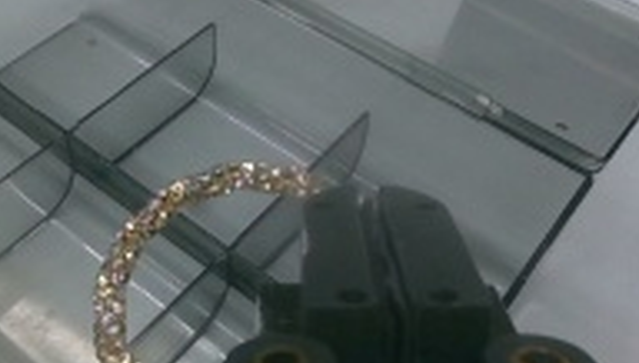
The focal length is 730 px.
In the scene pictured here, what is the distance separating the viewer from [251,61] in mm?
238

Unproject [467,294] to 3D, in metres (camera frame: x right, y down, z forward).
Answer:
(0.016, 0.012, 0.078)

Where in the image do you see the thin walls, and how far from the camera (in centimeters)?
[151,94], 21.6 centimeters

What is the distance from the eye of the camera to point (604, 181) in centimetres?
22.6

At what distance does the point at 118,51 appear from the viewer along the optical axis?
0.819ft

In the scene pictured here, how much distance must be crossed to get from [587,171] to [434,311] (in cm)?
11.1

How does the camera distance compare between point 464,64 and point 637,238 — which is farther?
point 464,64

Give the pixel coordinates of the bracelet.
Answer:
(138, 284)

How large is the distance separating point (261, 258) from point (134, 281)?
0.115 feet

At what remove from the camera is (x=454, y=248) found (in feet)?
0.29

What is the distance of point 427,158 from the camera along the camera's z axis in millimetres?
226

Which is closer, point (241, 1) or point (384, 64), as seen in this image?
point (384, 64)

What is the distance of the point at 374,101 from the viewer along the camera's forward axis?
0.24 meters

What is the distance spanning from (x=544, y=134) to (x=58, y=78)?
0.513 feet

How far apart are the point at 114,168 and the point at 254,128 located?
0.05 metres

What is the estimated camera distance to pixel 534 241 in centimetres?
20.8

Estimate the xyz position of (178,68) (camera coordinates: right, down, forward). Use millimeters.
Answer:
(-43, -34, 220)

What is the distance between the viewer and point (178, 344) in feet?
0.60

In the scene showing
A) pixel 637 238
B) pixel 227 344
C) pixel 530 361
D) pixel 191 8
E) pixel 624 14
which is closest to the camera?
pixel 530 361
